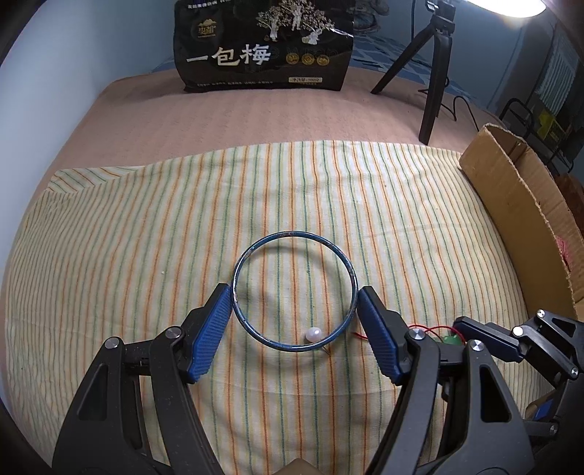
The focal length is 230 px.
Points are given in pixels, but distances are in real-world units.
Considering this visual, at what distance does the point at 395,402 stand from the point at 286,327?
82mm

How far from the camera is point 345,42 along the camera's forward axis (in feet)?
0.689

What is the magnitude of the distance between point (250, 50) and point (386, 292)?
30.5 centimetres

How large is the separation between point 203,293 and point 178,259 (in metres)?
0.028

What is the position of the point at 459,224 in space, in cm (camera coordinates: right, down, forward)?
(14.8, -0.6, 16.0)

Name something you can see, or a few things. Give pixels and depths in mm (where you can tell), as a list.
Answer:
- striped cloth [146,238]: 133 mm
- blue bangle [294,291]
- loose pearl [313,333]: 112 mm

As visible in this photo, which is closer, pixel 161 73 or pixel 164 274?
pixel 164 274

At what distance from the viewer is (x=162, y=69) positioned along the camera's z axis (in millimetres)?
380

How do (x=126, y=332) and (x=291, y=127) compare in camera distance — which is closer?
(x=126, y=332)

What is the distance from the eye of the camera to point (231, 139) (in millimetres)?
194

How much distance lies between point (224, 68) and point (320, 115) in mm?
147

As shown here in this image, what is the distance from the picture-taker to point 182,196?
0.154m

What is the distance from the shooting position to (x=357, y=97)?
0.269 metres

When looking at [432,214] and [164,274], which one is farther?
[432,214]

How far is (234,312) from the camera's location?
0.110 m

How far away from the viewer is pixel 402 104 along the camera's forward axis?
0.281 m

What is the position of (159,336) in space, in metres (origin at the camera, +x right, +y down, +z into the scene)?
(-0.050, 0.040, 0.068)

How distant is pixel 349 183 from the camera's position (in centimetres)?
17.0
